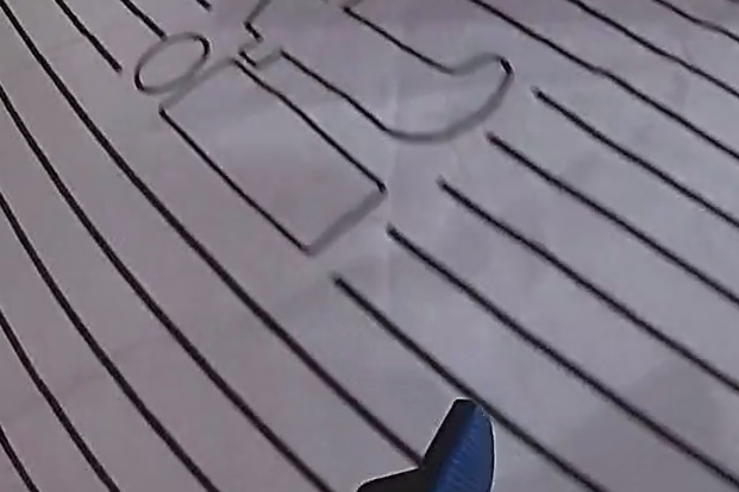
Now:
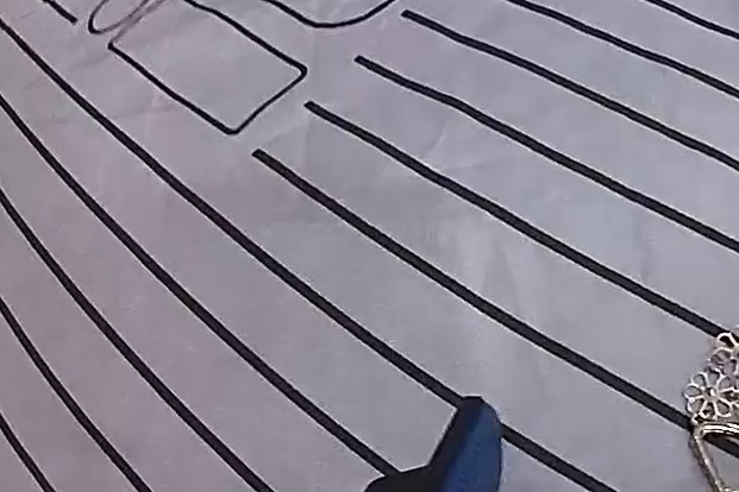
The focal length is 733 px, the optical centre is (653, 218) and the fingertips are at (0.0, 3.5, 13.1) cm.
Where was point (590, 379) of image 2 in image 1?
out of view
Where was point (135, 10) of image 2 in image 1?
[188, 71]
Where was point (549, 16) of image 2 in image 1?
[640, 165]
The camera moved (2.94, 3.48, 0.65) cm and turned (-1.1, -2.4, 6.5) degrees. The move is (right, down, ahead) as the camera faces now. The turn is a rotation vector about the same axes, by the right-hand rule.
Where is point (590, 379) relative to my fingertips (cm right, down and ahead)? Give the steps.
Match in image 1: out of view, so can't triangulate
Depth by eye ~ 13.1 cm
Right of the camera = (x - centre x) * depth / focal length = (590 - 653) * 13.1 / 733 = -1.1 cm
Down from the camera = (y - centre y) * depth / focal length = (379 - 218) * 13.1 / 733 = 2.9 cm
Offset = (right, down, depth) - fingertips = (-1.1, 2.9, 13.1) - (0.0, 3.5, 13.1) = (-1.1, -0.6, 0.0) cm
Between the fingers? yes
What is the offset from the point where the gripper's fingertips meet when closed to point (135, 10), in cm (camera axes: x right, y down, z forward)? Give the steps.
Match in image 1: (188, 71)
Lens distortion: too large to triangulate
Depth by eye ~ 18.6 cm
Right of the camera ~ -16.7 cm
Down from the camera ~ -6.7 cm
Offset = (right, down, depth) - fingertips = (-16.7, -6.7, 18.6) - (0.0, 3.5, 13.1) = (-16.7, -10.2, 5.5) cm
Between the fingers? no
